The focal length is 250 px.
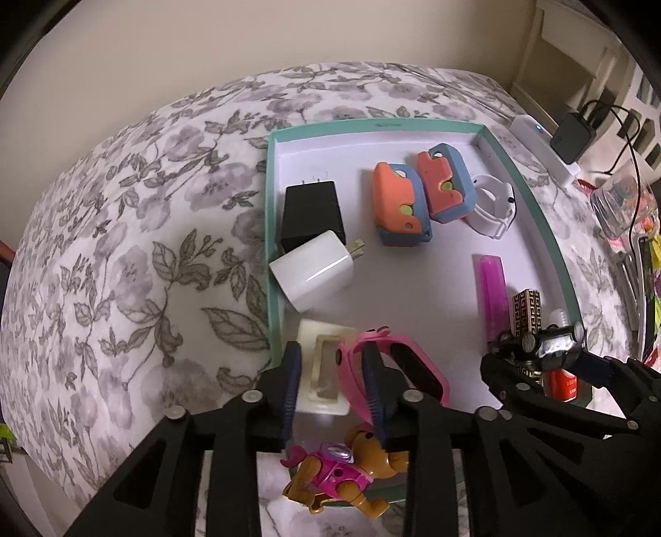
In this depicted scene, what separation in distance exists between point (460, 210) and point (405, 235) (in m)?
0.051

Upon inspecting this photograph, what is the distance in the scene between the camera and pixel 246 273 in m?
0.189

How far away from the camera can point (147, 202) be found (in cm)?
22.9

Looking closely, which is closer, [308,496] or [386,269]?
[308,496]

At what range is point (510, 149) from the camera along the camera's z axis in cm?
22.9

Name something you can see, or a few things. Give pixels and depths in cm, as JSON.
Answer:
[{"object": "teal-rimmed tray", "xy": [270, 231], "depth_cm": 16.7}, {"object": "cream plate", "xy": [326, 367], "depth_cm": 12.4}, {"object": "black toy car", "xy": [540, 345], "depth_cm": 10.4}, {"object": "pink watch", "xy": [421, 370], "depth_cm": 11.7}, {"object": "toy dog", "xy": [343, 467], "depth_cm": 10.2}]

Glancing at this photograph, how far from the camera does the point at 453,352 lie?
0.155 meters

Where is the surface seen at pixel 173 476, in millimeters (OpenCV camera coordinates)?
(-39, 48, 41)

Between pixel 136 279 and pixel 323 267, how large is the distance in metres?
0.192

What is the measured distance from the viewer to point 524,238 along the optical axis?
182mm

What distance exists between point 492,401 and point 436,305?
8.5cm

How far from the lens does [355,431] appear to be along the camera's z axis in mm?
124

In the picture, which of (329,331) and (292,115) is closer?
(329,331)

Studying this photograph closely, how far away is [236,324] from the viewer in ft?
0.575

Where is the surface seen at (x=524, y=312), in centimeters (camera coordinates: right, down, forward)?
(14.3, 2.1, 14.5)

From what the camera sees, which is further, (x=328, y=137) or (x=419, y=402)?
(x=328, y=137)

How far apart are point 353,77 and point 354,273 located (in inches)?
13.00

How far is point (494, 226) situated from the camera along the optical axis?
16.8cm
